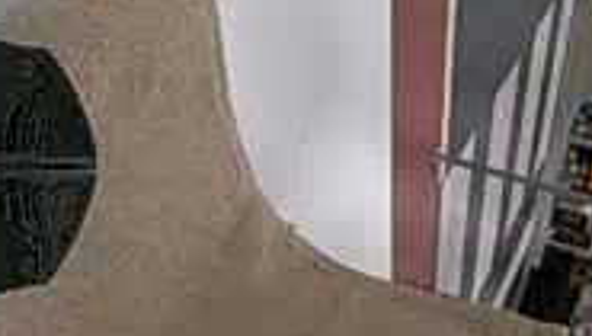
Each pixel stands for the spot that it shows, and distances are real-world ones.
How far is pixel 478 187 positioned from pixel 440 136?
130.5 cm

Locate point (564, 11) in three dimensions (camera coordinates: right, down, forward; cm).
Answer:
(235.7, -137.5, 595.8)

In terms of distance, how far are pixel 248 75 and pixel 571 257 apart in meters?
9.82

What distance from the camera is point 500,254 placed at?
6.55m

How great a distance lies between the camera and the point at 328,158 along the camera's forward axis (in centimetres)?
48.3

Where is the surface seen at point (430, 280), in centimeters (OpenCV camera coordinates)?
(86.9, 72.3, 443.9)

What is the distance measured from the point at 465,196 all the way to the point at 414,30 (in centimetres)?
190.0

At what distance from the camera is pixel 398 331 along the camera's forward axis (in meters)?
0.35

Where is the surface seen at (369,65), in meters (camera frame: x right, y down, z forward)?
(0.054, -0.074, 0.500)

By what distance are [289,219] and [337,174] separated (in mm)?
65

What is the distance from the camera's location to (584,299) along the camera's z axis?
32.457 feet

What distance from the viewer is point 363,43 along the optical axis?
1.571 ft

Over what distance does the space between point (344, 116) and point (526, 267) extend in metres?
8.54

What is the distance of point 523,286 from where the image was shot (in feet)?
29.18

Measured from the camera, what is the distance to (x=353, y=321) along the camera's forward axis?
1.179 feet

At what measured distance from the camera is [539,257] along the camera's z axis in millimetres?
9317

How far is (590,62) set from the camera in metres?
8.40

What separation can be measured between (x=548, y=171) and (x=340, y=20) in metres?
7.65
